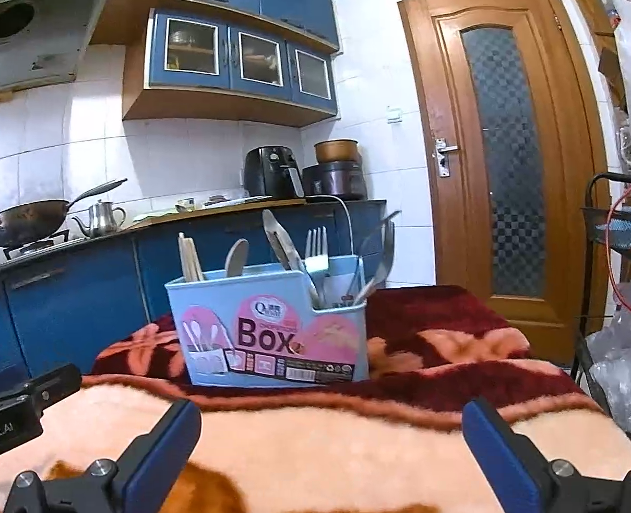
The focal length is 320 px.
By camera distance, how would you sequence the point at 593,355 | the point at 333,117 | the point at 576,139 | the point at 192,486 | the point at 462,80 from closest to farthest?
the point at 192,486 < the point at 593,355 < the point at 576,139 < the point at 462,80 < the point at 333,117

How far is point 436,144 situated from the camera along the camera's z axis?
4.328ft

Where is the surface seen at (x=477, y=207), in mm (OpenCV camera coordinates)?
(699, -235, 1264)

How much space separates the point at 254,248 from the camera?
1.050 m

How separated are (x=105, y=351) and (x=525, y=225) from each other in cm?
146.3

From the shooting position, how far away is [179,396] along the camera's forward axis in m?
0.267

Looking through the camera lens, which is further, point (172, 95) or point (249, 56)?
point (249, 56)

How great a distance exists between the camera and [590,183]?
399 mm

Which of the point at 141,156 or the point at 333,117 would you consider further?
the point at 333,117

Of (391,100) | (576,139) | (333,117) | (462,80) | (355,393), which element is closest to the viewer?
(355,393)

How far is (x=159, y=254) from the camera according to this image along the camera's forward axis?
80.7 cm

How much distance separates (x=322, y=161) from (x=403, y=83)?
0.599 meters

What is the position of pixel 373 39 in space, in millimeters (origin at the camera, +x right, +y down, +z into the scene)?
(297, -1234, 1476)

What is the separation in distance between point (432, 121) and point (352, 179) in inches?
19.26

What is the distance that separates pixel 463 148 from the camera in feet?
4.100

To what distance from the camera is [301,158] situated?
75.84 inches

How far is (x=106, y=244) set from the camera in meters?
0.689

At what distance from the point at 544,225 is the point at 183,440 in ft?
4.759

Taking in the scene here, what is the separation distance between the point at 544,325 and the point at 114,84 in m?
2.177

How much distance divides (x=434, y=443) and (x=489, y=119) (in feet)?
4.625

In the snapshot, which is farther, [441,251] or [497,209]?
[441,251]

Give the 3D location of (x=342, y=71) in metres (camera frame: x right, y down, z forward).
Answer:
(0.138, -1.090, 1.644)

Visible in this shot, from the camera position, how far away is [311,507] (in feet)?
0.436
